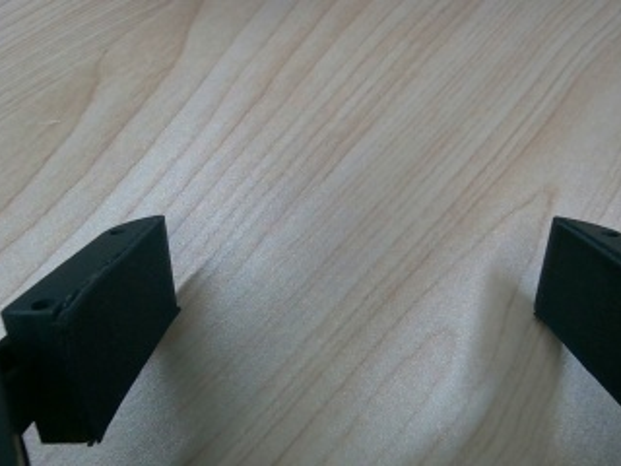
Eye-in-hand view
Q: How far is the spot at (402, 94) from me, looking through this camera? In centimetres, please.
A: Depth: 12.8 cm.
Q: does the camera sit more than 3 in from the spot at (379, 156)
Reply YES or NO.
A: YES
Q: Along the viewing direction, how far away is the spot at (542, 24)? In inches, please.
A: The camera is 5.5 in from the spot at (542, 24).
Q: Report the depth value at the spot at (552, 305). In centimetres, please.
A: Maybe 8.9 cm.
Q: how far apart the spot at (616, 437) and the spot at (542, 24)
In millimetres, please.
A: That's roughly 127 mm.
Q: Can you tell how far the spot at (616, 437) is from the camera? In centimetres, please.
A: Approximately 8.6 cm.
